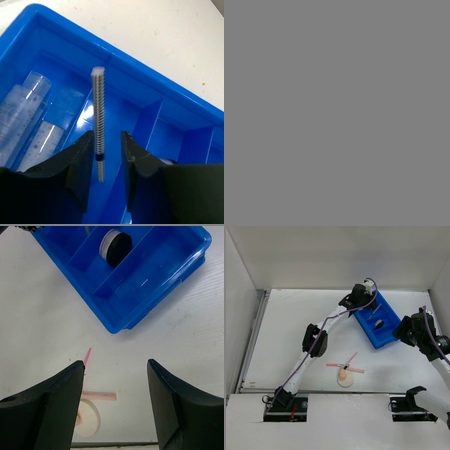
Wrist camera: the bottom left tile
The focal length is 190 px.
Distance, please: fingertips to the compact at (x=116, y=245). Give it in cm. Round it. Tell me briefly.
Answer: Measured at the fingertips, my distance to the compact at (x=116, y=245) is 24 cm.
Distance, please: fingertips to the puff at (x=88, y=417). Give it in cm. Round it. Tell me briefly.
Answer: Measured at the fingertips, my distance to the puff at (x=88, y=417) is 33 cm.
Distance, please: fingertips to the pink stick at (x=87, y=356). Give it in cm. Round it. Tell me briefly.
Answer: Measured at the fingertips, my distance to the pink stick at (x=87, y=356) is 28 cm.
